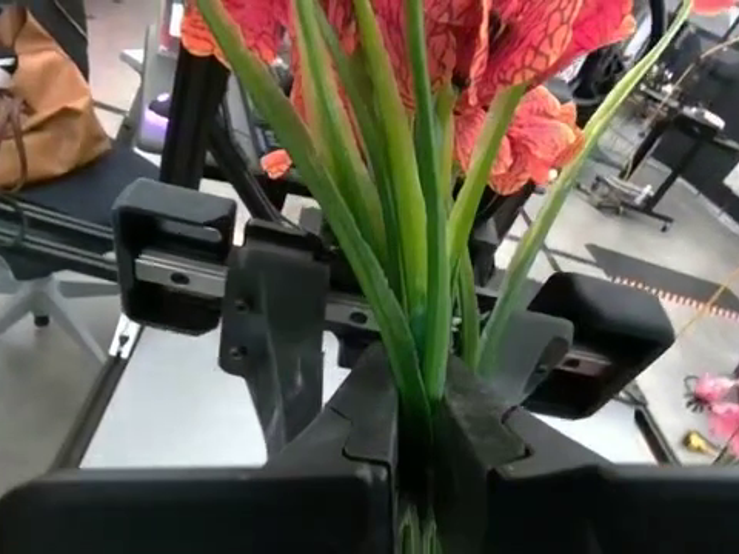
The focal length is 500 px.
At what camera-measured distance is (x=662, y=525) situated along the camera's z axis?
0.037 metres

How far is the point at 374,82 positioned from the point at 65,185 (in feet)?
4.234

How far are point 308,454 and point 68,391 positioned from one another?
1.531 metres

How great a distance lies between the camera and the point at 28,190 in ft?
3.568

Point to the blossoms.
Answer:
(476, 62)

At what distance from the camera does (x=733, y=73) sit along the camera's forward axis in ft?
14.843

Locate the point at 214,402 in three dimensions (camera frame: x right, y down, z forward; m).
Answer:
(-0.160, 0.130, 0.509)

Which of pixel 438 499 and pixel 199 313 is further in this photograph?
pixel 199 313

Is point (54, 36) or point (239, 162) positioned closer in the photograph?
point (239, 162)

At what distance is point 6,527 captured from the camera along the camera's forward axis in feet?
0.112

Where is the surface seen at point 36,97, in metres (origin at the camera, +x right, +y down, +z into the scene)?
(-0.764, -0.410, 1.113)

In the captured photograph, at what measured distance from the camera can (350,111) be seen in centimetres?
9.5

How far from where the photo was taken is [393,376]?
87 mm

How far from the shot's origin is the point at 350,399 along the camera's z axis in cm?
7.6

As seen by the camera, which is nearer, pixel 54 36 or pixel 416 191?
pixel 416 191

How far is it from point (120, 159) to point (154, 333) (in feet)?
3.119

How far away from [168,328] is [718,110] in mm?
5750

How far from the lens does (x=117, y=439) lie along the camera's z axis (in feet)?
1.445
